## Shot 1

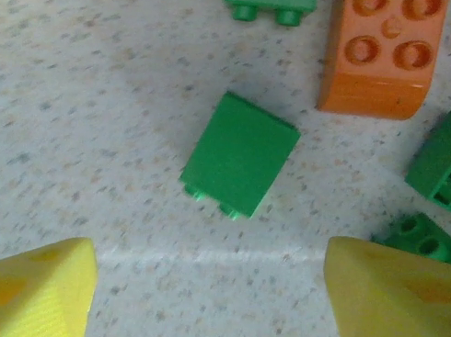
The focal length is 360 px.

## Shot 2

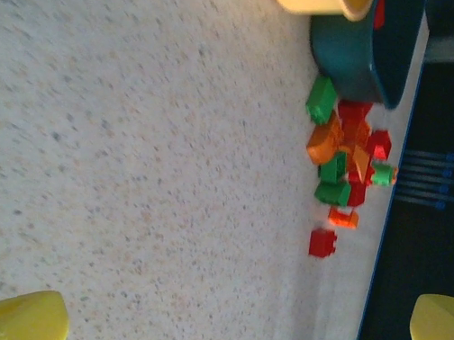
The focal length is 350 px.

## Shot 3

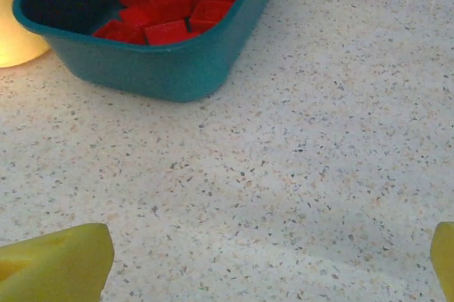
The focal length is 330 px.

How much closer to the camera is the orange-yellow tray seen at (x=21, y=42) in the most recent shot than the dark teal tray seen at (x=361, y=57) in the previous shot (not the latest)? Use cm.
6.1 cm
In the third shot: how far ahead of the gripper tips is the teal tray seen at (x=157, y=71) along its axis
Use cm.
around 13.7 cm
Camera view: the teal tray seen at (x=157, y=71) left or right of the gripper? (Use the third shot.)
left
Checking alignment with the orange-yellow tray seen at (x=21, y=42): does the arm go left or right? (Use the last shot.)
left
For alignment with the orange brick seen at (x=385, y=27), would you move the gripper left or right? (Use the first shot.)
right
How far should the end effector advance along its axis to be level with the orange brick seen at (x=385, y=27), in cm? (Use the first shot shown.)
around 4.8 cm
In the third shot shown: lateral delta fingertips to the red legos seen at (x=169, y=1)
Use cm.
left by 8.4 cm
